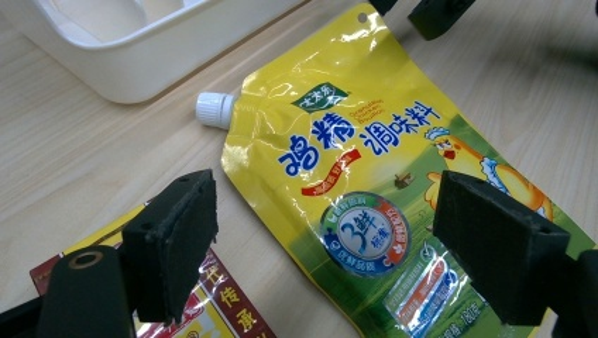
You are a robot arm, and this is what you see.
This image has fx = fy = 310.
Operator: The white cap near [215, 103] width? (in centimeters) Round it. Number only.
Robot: 2
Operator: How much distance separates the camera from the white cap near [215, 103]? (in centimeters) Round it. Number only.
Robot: 18
